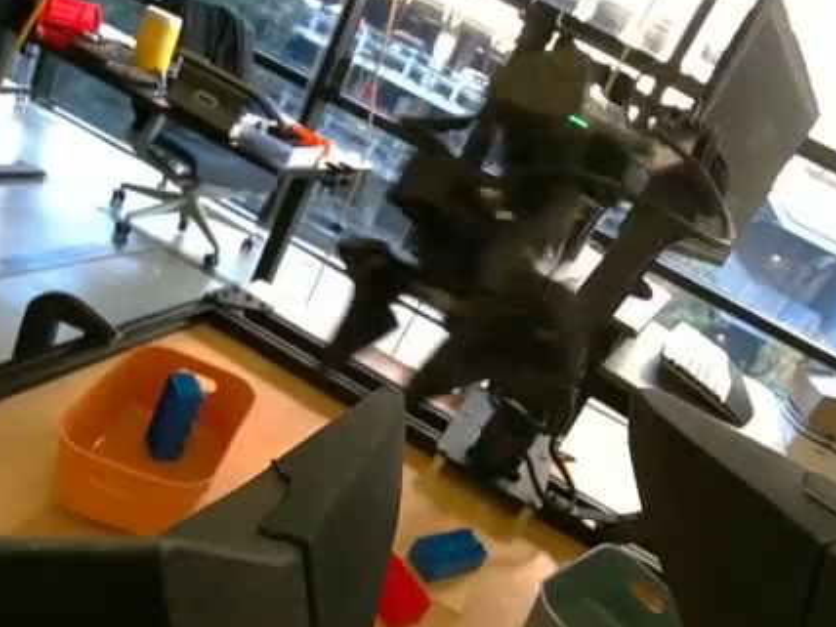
### When the red block near 403,600 is pulled away from the blue block near 182,397, which side of the red block near 403,600 goes first, right or left?
(A) left
(B) right
B

### Were the photo reflected across its vertical midline, where would the blue block near 182,397 end up, right or left?
(A) right
(B) left
A

